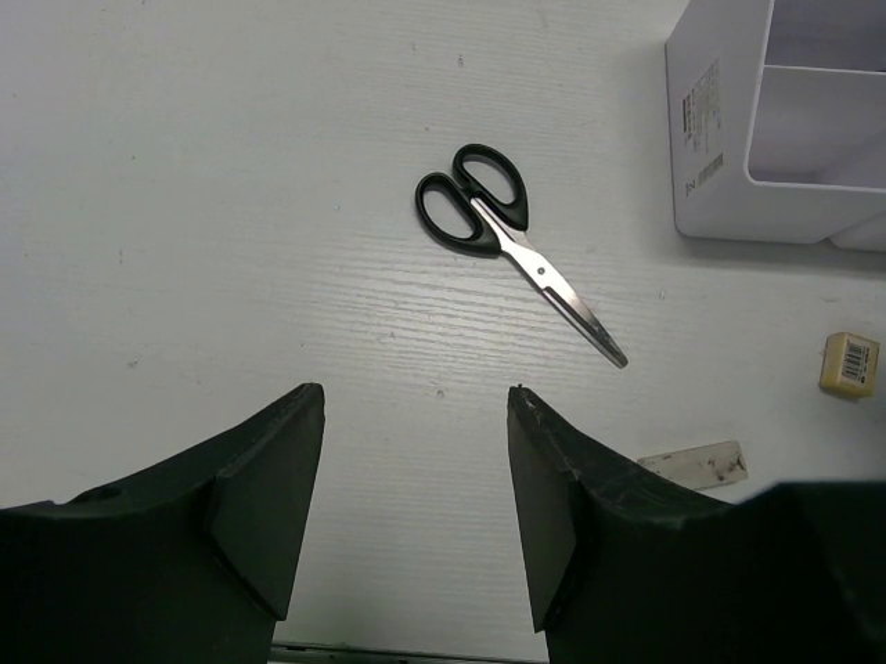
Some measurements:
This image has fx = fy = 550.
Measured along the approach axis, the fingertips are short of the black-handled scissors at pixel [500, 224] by 17 cm.
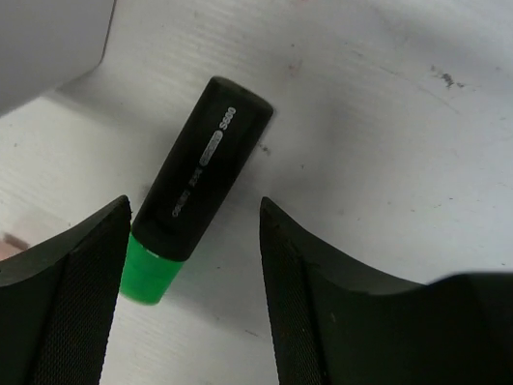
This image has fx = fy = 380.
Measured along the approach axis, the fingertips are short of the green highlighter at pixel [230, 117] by 1 cm.
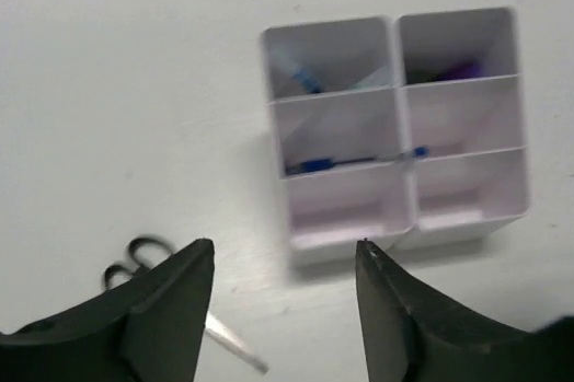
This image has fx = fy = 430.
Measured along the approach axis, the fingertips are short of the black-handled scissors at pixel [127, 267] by 11 cm.
